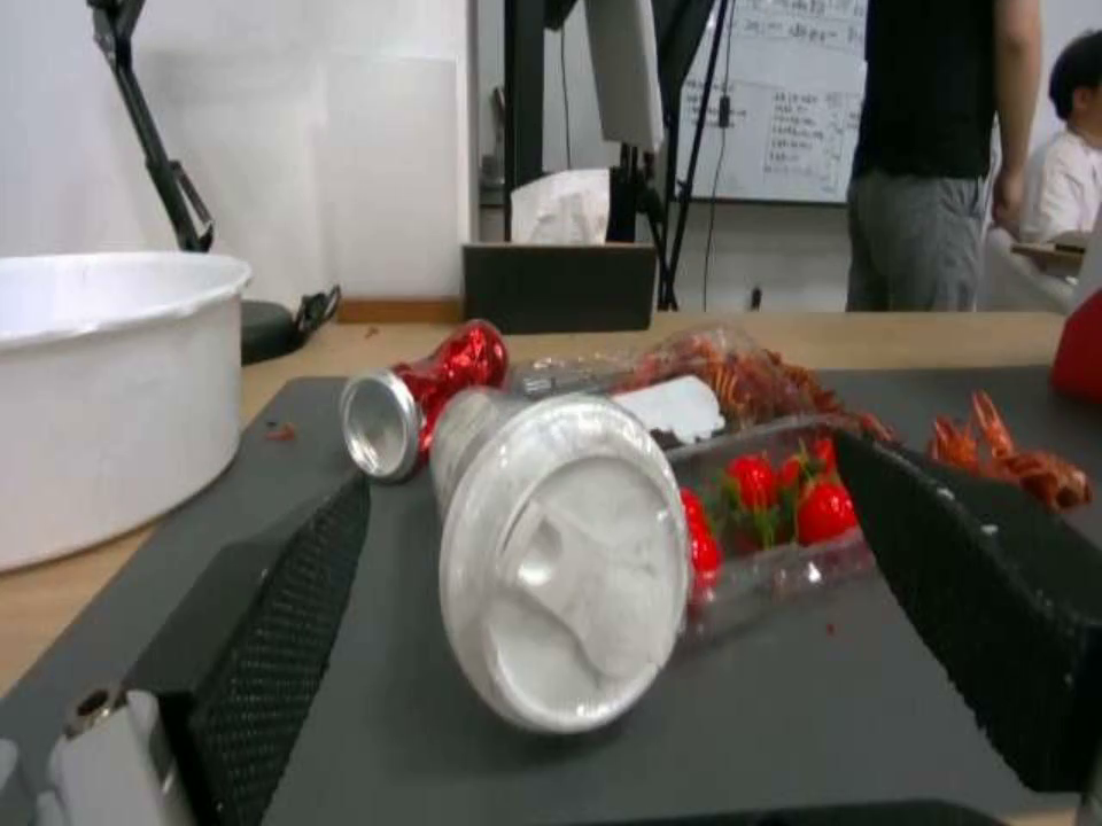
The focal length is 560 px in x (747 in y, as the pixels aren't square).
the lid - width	4 inches
